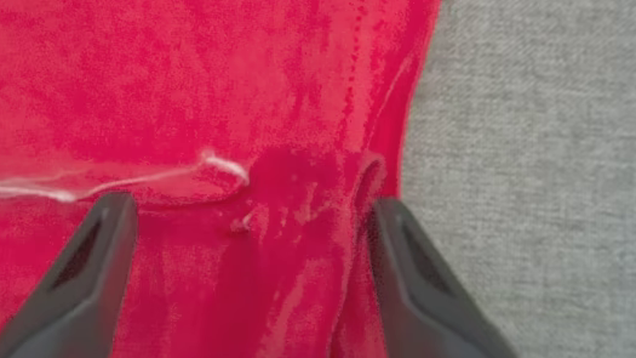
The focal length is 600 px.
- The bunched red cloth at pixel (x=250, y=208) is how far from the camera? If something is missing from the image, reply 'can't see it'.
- Around 116 millimeters.
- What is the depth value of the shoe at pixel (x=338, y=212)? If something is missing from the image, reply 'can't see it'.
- can't see it
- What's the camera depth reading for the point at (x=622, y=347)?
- It's about 115 millimeters away.
